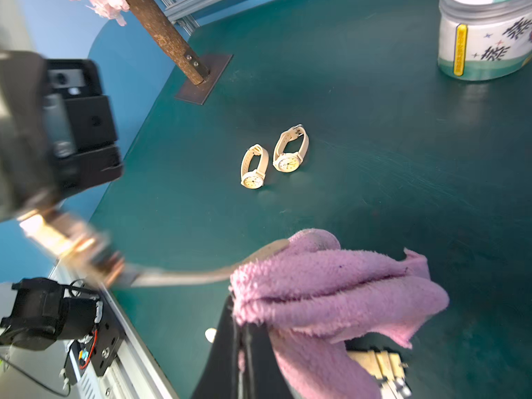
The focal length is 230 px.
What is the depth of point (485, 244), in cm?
20.7
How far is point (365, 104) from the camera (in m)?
0.331
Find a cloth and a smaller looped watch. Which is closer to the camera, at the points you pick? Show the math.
Cloth: at (281, 297), depth ~ 8.6 cm
Smaller looped watch: at (251, 178), depth ~ 35.3 cm
Depths: 8.6 < 35.3
Closer: cloth
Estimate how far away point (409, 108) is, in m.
0.295
